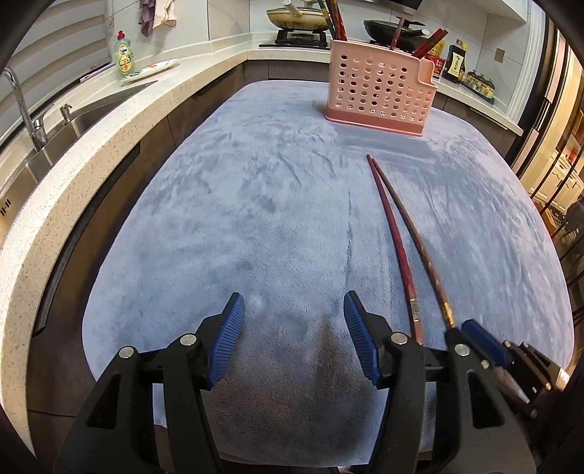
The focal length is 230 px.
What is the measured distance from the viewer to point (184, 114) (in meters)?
0.377

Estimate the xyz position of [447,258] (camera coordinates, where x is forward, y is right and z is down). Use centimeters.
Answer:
(18.6, 15.5, 2.2)

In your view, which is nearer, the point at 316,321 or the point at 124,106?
the point at 316,321

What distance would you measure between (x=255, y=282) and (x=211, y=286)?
3.5 centimetres

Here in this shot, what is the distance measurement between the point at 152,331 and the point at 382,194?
0.855 ft

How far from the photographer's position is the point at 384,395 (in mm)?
120

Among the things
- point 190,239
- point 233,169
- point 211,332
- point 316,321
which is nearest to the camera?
point 211,332

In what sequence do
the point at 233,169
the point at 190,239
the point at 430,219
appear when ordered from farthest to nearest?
the point at 233,169 → the point at 430,219 → the point at 190,239

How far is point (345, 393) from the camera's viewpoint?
4.84 inches

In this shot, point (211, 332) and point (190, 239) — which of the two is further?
point (190, 239)

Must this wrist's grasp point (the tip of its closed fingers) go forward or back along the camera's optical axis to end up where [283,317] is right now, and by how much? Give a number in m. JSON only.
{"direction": "forward", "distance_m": 0.025}

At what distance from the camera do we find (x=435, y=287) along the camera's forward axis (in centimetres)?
16.7

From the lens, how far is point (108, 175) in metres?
0.207

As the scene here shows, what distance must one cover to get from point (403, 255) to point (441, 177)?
0.553ft

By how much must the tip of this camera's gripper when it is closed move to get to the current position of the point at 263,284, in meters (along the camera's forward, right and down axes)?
(0.040, -0.022, 0.002)

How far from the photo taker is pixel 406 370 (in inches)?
2.25

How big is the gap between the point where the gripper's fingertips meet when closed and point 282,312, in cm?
3.5

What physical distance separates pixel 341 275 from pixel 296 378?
0.088 m

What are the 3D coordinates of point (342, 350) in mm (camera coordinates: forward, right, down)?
(141, 35, 80)

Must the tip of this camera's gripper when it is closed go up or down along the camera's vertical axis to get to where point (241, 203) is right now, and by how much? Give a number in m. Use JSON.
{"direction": "up", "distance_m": 0.068}

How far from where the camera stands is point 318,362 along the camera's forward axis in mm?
136

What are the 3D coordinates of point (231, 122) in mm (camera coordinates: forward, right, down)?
(332, -103, -191)

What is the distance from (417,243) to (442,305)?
6.6 centimetres

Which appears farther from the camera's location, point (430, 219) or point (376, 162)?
point (376, 162)

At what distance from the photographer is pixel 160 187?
0.237 meters

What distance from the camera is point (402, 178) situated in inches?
9.94
